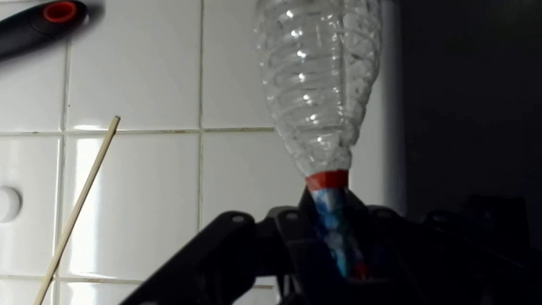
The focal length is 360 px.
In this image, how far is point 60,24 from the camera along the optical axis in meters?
0.27

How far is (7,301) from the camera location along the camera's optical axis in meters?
0.27

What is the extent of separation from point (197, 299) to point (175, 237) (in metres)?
0.19

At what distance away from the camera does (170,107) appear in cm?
27.5

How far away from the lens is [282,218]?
125mm

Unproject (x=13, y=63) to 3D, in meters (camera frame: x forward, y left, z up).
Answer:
(0.295, 0.217, 0.075)

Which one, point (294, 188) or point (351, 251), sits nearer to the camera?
point (351, 251)

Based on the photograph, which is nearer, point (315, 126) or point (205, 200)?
point (315, 126)

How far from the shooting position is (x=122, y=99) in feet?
0.92

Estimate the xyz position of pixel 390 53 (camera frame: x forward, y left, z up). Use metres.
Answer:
(0.262, -0.086, 0.072)

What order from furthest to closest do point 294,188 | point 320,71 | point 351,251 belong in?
point 294,188, point 320,71, point 351,251

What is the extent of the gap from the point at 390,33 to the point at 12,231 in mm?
330

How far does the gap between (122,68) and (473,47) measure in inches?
27.67

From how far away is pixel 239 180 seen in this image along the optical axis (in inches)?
10.34

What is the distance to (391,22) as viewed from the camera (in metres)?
0.27

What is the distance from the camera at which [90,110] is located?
283 mm

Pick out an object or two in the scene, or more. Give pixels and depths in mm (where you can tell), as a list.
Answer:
- countertop (141, 184): 271 mm
- thin stick (72, 222): 273 mm
- clear water bottle (318, 77)

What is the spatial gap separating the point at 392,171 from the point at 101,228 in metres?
0.22
